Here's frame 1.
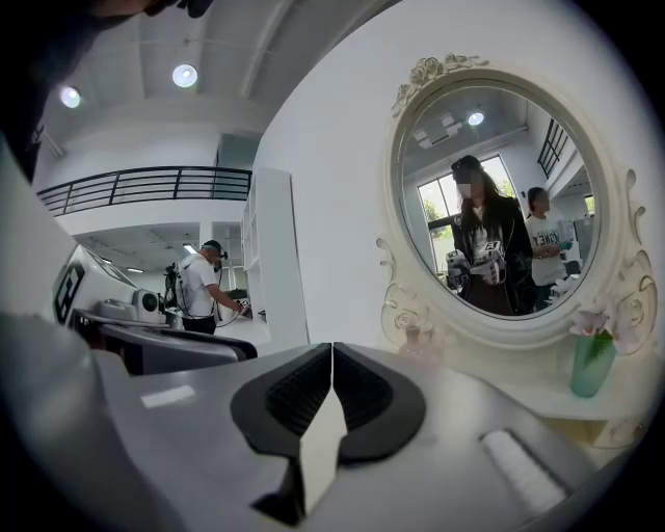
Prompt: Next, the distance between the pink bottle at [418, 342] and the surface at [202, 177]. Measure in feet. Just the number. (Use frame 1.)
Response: 14.5

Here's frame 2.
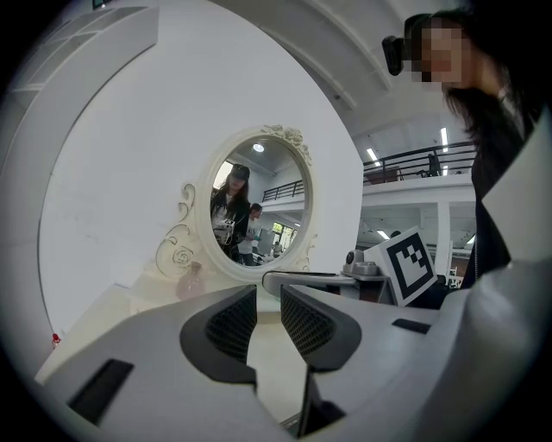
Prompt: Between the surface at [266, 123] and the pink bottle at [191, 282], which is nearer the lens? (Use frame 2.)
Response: pink bottle at [191, 282]

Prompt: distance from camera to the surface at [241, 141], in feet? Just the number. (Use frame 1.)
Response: 10.6

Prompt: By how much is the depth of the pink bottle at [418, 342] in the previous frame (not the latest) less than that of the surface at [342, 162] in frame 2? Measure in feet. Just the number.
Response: 1.7

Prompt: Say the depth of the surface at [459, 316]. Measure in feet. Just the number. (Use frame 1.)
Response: 0.8

